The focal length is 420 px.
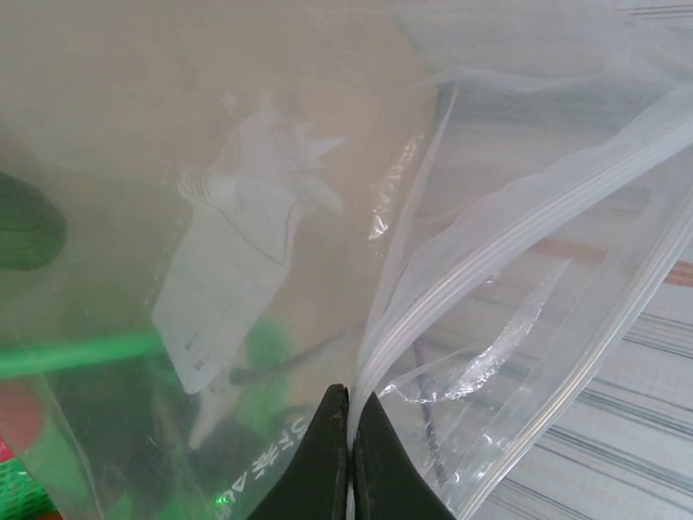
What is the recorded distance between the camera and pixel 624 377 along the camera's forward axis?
0.656 metres

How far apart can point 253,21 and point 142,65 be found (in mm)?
133

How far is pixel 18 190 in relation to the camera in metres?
0.284

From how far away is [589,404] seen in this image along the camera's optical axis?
67.4cm

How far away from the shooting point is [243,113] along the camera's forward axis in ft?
1.386

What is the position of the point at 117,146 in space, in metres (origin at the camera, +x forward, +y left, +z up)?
(0.332, 0.178, 0.087)

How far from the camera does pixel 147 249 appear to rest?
364mm

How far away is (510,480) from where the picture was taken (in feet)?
2.353

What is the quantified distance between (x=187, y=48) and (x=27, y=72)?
0.129 metres

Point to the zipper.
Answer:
(520, 232)

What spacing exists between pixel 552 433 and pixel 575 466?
0.182 feet

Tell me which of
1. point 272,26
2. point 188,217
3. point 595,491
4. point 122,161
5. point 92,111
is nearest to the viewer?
point 92,111

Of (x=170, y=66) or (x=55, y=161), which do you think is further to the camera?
(x=170, y=66)

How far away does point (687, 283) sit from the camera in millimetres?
632

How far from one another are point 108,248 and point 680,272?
767 mm

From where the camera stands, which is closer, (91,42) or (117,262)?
(91,42)

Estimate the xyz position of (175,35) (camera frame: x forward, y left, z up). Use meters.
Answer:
(0.349, 0.139, 0.185)

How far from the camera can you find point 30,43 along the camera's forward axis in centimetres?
27.1
